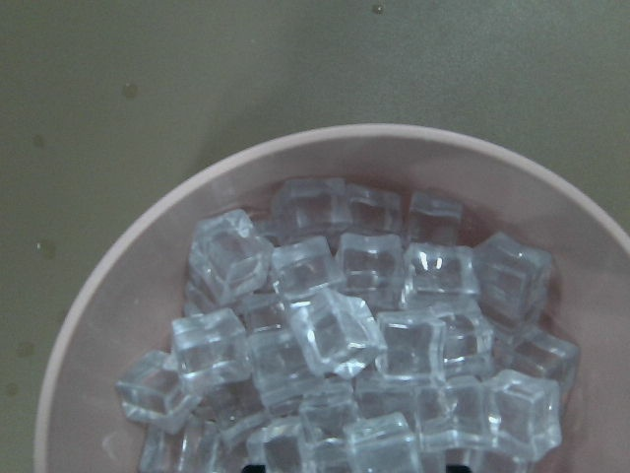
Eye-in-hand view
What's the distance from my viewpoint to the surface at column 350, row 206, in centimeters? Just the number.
17.7
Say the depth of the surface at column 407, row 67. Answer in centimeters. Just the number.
22.8
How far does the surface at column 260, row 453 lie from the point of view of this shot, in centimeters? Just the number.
16.7
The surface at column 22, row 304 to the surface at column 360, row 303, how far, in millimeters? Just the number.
178
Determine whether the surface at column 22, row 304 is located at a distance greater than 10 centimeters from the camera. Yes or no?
yes
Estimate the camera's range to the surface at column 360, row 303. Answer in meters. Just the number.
0.165
